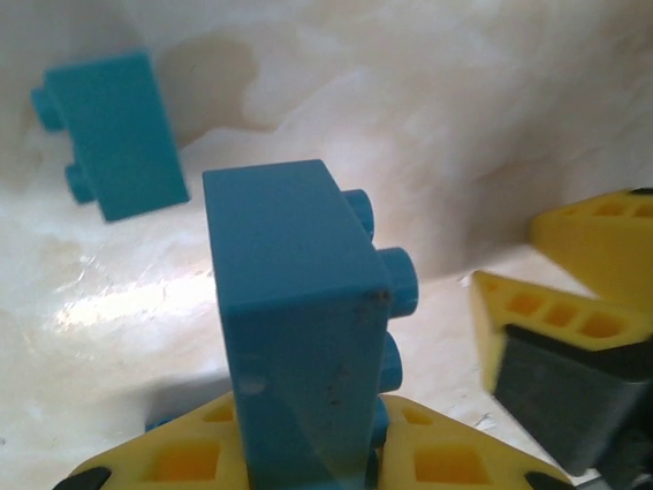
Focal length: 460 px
- What's the spatial distance between pixel 43,24 and pixel 78,409?
A. 0.081 metres
B. 0.057 metres
C. 0.116 metres
D. 0.166 metres
- C
- i need the depth for pixel 614,330
A. 0.076 metres
B. 0.028 metres
C. 0.046 metres
D. 0.127 metres
- D
- what is distance of pixel 250,203 to the camera
A. 0.133 metres
B. 0.265 metres
C. 0.067 metres
- C
- Need to know if pixel 43,24 is further from the camera than pixel 432,6.
A. Yes
B. No
- B
